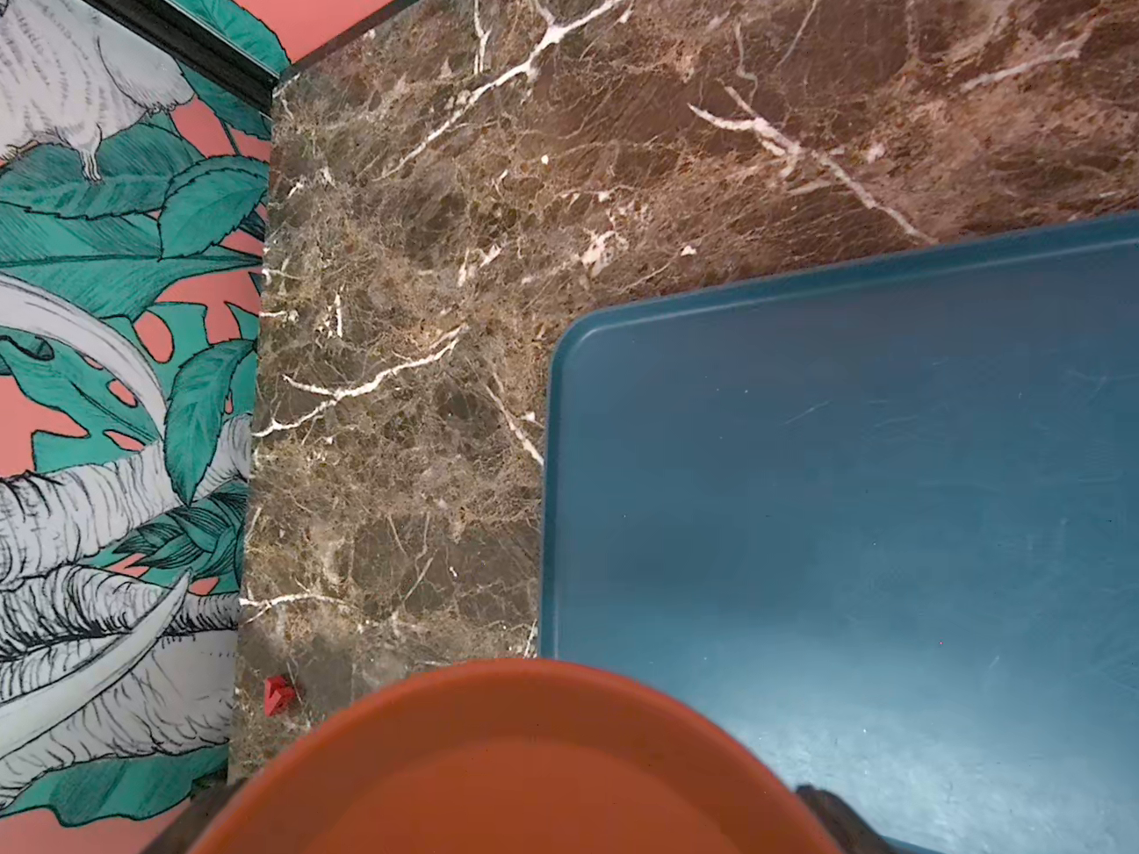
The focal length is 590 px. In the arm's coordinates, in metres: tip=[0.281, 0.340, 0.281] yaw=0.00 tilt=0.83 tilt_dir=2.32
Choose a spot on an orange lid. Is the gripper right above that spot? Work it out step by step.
Orange lid: pixel (515, 825)
Spot straight below the gripper: (823, 634)
Gap right in the picture ≈ 0.005 m, after correcting for the viewing angle (in raw pixels, the point is left of the landing spot)
Gap up in the picture ≈ 0.001 m
Picture right, in the arm's axes = (cos(yaw), sin(yaw)) = (cos(0.00), sin(0.00)) = (1.000, 0.000)
Picture up, in the arm's axes = (-sin(yaw), cos(yaw)) = (0.000, 1.000)
Move = gap right × picture right + gap up × picture up = 0.005 × (1.000, 0.000) + 0.001 × (0.000, 1.000) = (0.005, 0.001) m
Target = tip + move = (0.281, 0.340) + (0.005, 0.001) = (0.286, 0.341) m
Distance to move = √(0.005² + 0.001²) = 0.005 m
Lined up (within 0.02 m)? 0.005 < 0.02, so yes
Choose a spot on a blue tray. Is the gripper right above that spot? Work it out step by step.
Blue tray: pixel (959, 499)
Spot straight below the gripper: (823, 634)
Gap right in the picture ≈ 0.059 m
Gap up in the picture ≈ 0.061 m
Picture right, in the arm's axes = (cos(yaw), sin(yaw)) = (cos(0.00), sin(0.00)) = (1.000, 0.000)
Picture up, in the arm's axes = (-sin(yaw), cos(yaw)) = (0.000, 1.000)
Move = gap right × picture right + gap up × picture up = 0.059 × (1.000, 0.000) + 0.061 × (0.000, 1.000) = (0.059, 0.061) m
Target = tip + move = (0.281, 0.340) + (0.059, 0.061) = (0.340, 0.401) m
Distance to move = √(0.059² + 0.061²) = 0.085 m
Lined up (within 0.02 m)? 0.085 ≥ 0.02, so no
